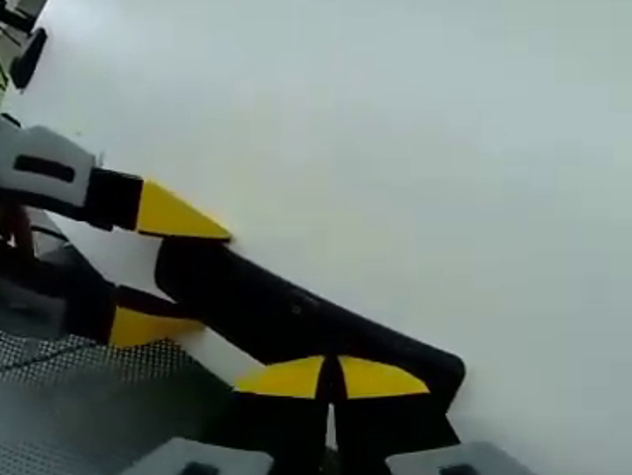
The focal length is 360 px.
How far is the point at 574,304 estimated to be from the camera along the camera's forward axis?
0.114m

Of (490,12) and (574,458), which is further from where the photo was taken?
(490,12)

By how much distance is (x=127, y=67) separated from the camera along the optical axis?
0.247m

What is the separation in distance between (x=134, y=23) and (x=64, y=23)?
0.799 ft

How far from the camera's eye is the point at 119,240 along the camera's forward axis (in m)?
0.215

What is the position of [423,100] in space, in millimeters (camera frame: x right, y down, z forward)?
(47, -59, 145)

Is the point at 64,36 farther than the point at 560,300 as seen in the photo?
Yes

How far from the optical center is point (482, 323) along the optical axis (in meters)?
0.130

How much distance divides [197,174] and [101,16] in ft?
0.922

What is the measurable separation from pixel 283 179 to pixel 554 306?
0.440 feet

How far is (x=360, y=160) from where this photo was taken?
6.17 inches

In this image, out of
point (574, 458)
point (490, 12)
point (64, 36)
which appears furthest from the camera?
point (64, 36)

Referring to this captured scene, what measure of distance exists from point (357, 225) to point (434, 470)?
0.361ft

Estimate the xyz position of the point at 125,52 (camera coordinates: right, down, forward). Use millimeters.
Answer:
(-168, -154, 252)

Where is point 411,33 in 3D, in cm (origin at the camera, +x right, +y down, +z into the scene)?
(4.5, -9.6, 14.8)

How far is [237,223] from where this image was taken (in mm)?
182

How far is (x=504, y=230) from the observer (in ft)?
0.421

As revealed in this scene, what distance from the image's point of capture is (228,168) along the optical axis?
18.8 centimetres

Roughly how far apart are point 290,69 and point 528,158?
12.6 centimetres

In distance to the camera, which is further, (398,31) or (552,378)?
(398,31)

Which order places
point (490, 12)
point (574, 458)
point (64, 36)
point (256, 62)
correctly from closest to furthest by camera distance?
1. point (574, 458)
2. point (490, 12)
3. point (256, 62)
4. point (64, 36)

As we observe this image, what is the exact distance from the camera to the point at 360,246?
0.154 metres

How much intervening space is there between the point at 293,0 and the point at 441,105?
0.372ft
